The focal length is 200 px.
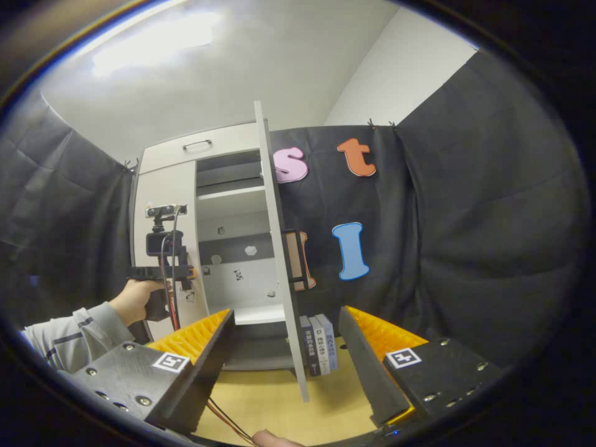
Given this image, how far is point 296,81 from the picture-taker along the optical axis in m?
1.68

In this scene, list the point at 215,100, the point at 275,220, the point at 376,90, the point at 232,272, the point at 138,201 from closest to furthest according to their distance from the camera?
the point at 275,220, the point at 138,201, the point at 232,272, the point at 376,90, the point at 215,100

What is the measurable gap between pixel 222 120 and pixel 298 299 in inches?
92.61

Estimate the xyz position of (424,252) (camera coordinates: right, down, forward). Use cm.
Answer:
(66.7, 16.5, 88.1)

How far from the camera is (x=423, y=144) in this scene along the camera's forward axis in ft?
2.81

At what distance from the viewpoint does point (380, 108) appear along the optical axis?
4.145ft

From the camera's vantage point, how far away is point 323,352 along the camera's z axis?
0.57m

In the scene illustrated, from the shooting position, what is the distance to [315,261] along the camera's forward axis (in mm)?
960

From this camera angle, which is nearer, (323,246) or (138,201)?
(138,201)

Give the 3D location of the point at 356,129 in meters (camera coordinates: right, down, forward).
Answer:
(0.371, -0.666, 1.083)

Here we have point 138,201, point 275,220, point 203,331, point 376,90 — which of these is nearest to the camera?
point 203,331

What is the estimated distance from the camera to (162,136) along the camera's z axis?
1.91 metres

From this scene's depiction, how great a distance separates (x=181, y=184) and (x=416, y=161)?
3.761 ft

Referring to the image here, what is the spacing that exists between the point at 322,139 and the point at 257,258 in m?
0.83

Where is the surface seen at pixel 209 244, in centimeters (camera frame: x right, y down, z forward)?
(-40.9, 10.9, 85.4)

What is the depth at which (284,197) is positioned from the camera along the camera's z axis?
101.3 centimetres

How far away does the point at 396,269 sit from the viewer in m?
0.92

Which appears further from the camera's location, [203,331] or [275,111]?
[275,111]

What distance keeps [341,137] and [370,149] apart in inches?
7.67

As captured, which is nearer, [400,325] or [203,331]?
[203,331]

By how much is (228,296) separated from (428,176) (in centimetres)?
119.6

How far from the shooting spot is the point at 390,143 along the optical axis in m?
1.03

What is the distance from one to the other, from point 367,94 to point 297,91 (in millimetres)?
875
